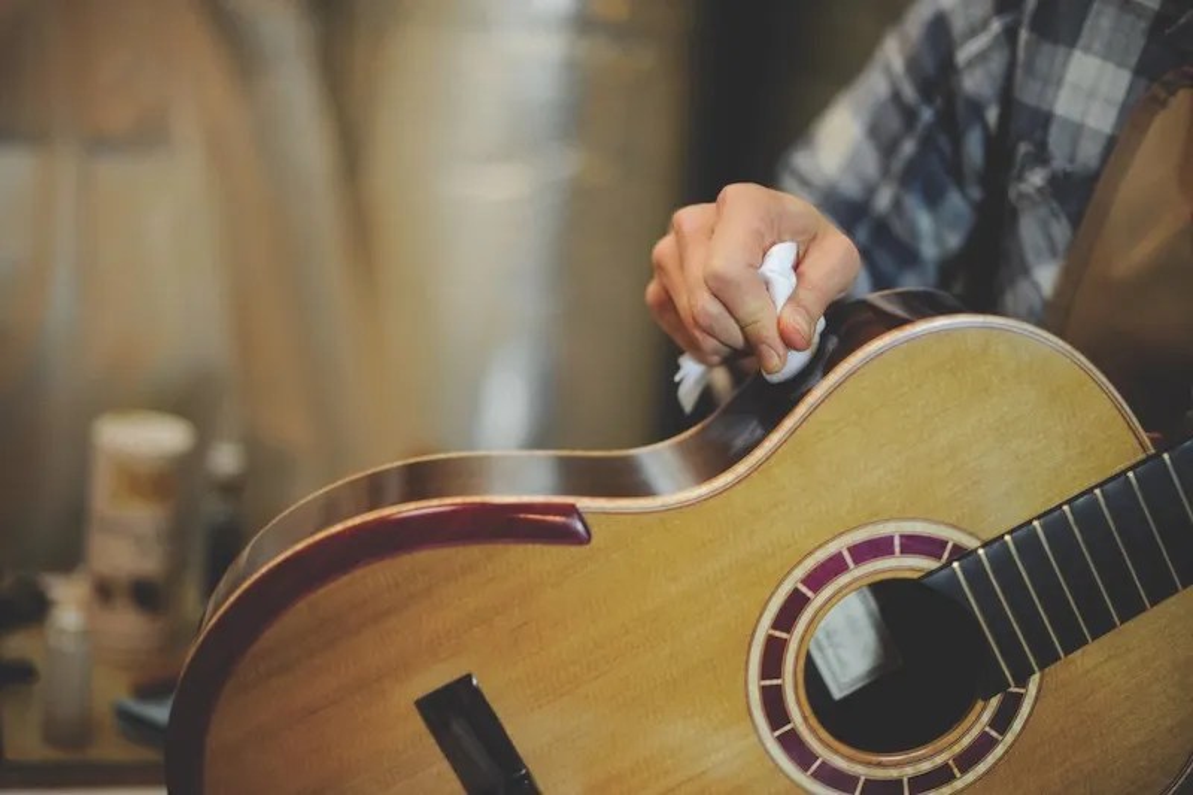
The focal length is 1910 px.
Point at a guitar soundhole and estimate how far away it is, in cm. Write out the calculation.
Pixel: (892, 667)
Edge pixels: (820, 724), (964, 613)
Size in pixels = √((964 - 820)² + (724 - 613)²) = 182 px
Real size ≈ 8.8 cm
Depth = focal length × real size / size in pixels = 1910 × 8.8 / 182 = 92.4 cm
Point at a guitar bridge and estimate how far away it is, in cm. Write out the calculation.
Pixel: (474, 740)
Edge pixels: (436, 689), (515, 794)
Size in pixels = √((515 - 436)² + (794 - 689)²) = 131 px
Real size ≈ 5.9 cm
Depth = focal length × real size / size in pixels = 1910 × 5.9 / 131 = 86.0 cm
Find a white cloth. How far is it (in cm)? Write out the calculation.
Pixel: (779, 294)
Edge pixels: (688, 412), (798, 245)
Size in pixels = √((798 - 688)² + (412 - 245)²) = 200 px
Real size ≈ 9.7 cm
Depth = focal length × real size / size in pixels = 1910 × 9.7 / 200 = 92.6 cm
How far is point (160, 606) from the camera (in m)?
1.369
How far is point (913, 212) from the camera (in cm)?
116.0
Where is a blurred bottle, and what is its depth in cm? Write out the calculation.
Pixel: (134, 530)
Edge pixels: (126, 661), (140, 410)
Size in pixels = √((140 - 126)² + (661 - 410)²) = 251 px
Real size ≈ 17.8 cm
Depth = focal length × real size / size in pixels = 1910 × 17.8 / 251 = 135.5 cm
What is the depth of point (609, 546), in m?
0.870
